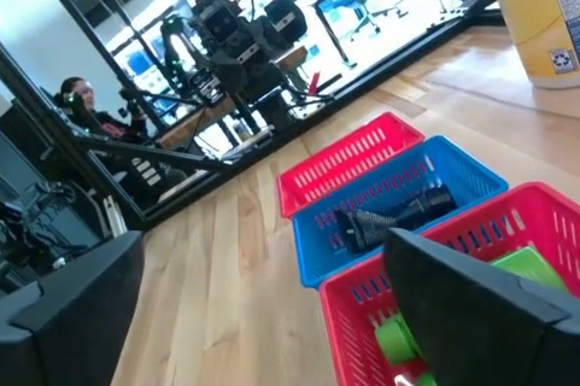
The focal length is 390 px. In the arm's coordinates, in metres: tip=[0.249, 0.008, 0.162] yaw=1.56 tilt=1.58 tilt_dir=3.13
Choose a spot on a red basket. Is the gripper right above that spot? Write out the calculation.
Red basket: pixel (531, 217)
Going straight down, the gripper lands: below the image
Error right in the image ~ 0.112 m
Error up in the image ~ 0.124 m
Image right, in the arm's axes = (cos(yaw), sin(yaw)) = (cos(1.56), sin(1.56)) = (0.011, 1.000)
Image up, in the arm's axes = (-sin(yaw), cos(yaw)) = (-1.000, 0.011)
Move = error right * image right + error up * image up = 0.112 * (0.011, 1.000) + 0.124 * (-1.000, 0.011) = (-0.123, 0.113) m
Target = tip + move = (0.249, 0.008) + (-0.123, 0.113) = (0.126, 0.121) m
Length of the move = sqrt((-0.123)**2 + 0.113**2) = 0.167 m
Lined up (within 0.02 m)? 0.167 >= 0.02, so no
